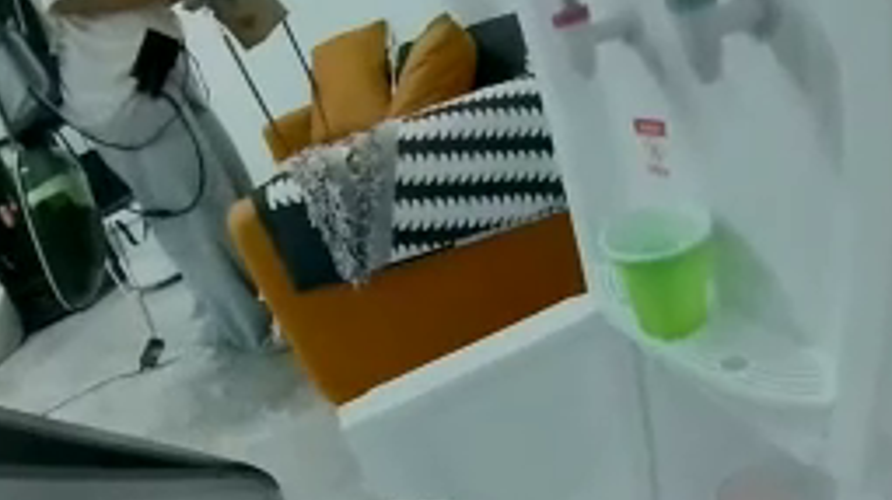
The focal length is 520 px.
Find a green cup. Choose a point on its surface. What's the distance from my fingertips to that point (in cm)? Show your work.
Where the fingertips would meet: pixel (397, 499), depth ~ 10.7 cm
Green cup: pixel (662, 250), depth ~ 33.1 cm
Forward = object depth - fingertip depth = 33.1 - 10.7 = 22.4 cm
Right of the fingertips ~ 16.1 cm
Down from the fingertips ~ -5.4 cm
Distance = sqrt(forward**2 + right**2 + down**2) = sqrt(22.4**2 + 16.1**2 + (-5.4)**2) = 28.1 cm
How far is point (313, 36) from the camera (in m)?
2.736
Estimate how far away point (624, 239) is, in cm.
34.9
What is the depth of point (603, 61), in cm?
37.2
